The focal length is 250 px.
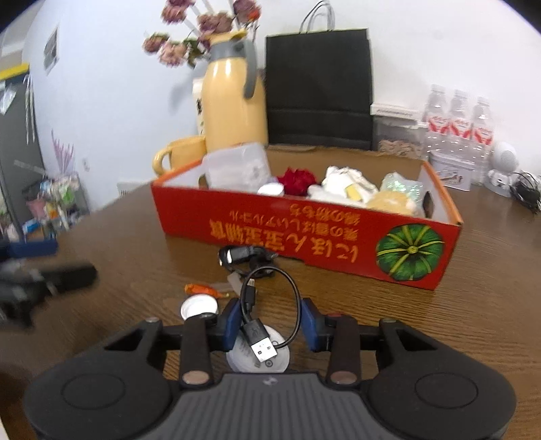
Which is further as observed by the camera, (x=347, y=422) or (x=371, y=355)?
(x=371, y=355)

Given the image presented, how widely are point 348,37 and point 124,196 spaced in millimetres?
598

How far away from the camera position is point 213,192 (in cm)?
23.7

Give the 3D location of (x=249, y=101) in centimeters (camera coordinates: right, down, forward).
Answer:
(-4.3, -28.5, 44.4)

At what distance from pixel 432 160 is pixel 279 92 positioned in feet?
1.265

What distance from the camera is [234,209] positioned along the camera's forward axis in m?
0.239

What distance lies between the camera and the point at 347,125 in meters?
0.495

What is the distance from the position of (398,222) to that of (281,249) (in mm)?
114

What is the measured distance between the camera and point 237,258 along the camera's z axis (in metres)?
0.244

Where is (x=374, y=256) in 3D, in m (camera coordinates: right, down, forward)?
(0.090, 0.011, 0.206)

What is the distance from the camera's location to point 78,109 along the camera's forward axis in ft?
3.376

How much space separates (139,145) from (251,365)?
1.150 metres

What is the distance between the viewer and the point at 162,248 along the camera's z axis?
0.285 meters

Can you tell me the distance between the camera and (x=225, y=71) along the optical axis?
1.351 feet

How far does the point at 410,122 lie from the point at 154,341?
53.6 centimetres

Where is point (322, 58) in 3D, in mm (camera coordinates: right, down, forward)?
(114, -415, 439)

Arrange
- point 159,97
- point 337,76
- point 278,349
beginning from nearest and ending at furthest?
point 278,349 < point 337,76 < point 159,97

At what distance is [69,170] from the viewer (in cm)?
138.1

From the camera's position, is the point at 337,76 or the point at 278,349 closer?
the point at 278,349

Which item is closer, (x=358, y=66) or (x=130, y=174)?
(x=358, y=66)

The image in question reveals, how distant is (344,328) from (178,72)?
971mm

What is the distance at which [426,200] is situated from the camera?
278 mm

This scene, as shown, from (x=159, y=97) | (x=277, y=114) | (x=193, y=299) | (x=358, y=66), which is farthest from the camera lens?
(x=159, y=97)
